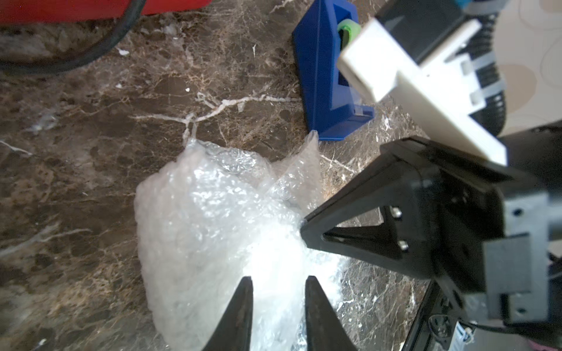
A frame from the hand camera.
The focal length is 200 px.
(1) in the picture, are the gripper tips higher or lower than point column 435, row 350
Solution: higher
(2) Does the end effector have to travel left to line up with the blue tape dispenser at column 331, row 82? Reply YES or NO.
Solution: NO
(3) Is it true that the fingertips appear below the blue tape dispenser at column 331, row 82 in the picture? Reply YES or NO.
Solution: YES
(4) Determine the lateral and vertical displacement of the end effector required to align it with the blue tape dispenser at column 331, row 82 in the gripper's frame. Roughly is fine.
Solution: right: 2 inches; up: 3 inches
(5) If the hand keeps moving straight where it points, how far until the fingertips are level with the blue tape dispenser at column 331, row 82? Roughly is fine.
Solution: around 7 inches
